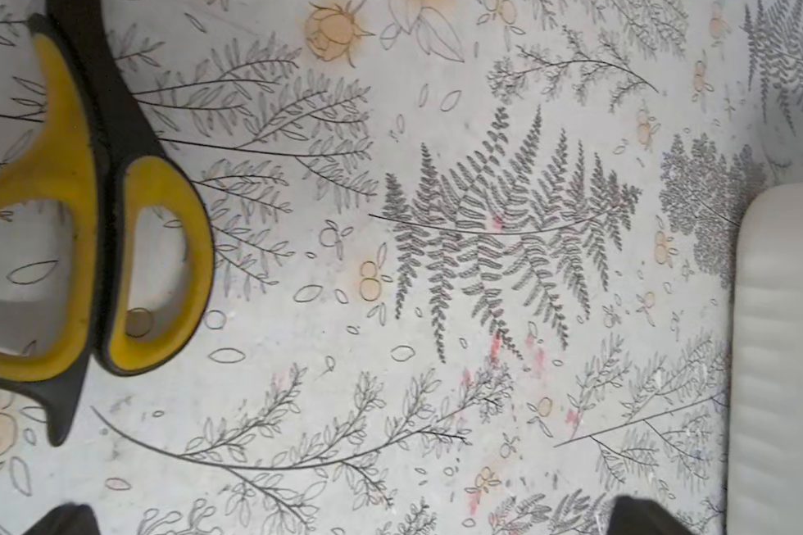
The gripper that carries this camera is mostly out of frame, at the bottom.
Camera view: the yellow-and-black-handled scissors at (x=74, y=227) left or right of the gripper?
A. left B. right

A

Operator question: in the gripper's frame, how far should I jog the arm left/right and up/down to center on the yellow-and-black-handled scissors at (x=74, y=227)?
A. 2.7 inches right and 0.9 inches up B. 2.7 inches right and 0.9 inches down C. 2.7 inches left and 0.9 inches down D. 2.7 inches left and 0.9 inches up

D

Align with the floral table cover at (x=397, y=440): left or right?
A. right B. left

A

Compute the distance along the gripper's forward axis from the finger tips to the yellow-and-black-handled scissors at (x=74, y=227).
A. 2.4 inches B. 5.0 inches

A

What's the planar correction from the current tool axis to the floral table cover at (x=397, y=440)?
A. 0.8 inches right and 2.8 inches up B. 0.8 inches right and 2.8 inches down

B

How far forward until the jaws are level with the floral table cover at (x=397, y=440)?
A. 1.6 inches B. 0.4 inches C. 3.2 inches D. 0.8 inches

C

